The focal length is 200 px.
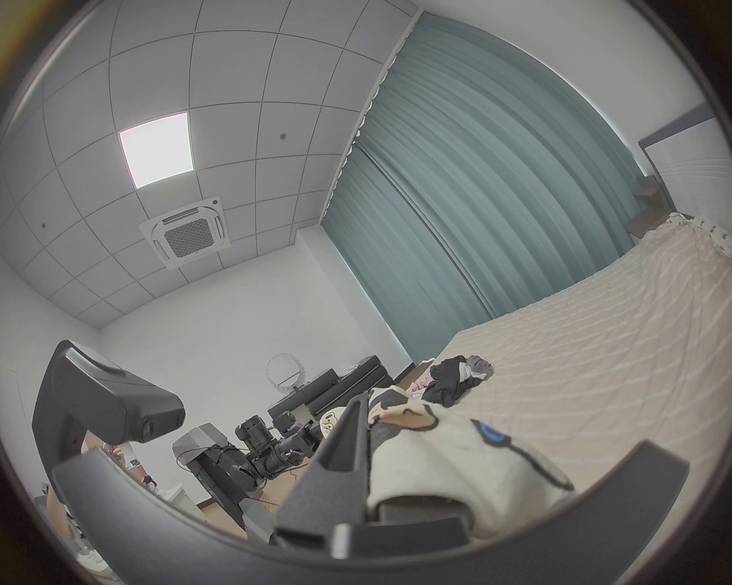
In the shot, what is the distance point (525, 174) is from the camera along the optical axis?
3.462 ft

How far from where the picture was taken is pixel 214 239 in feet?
6.886

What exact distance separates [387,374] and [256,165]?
3.135m

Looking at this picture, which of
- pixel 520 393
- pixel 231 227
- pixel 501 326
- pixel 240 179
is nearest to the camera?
pixel 520 393

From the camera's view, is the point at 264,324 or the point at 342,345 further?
the point at 342,345

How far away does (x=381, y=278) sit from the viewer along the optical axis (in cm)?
275.4

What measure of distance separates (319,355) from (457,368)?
230.3 centimetres

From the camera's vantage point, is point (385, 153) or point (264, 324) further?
point (264, 324)

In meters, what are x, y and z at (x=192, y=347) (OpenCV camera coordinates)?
(-2.402, 0.763, 2.123)

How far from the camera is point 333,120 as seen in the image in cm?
169.7

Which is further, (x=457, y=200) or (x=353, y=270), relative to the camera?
(x=353, y=270)

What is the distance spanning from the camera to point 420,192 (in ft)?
5.862

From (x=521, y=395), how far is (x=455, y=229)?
1510 millimetres

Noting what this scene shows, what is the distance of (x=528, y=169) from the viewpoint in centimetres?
102.3

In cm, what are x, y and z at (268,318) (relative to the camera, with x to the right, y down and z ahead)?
(-144.9, 38.9, 273.6)

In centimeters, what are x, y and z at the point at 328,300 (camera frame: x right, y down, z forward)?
(-62.2, 13.5, 319.9)

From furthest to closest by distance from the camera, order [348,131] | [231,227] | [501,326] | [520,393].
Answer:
[231,227] → [348,131] → [501,326] → [520,393]

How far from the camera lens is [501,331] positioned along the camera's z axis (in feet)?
3.808

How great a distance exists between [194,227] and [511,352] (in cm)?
303.9

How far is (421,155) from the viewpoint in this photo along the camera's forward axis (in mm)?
1593

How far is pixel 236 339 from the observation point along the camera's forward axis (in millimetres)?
2430

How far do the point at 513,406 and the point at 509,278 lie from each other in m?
1.286

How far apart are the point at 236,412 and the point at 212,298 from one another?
166.9 centimetres
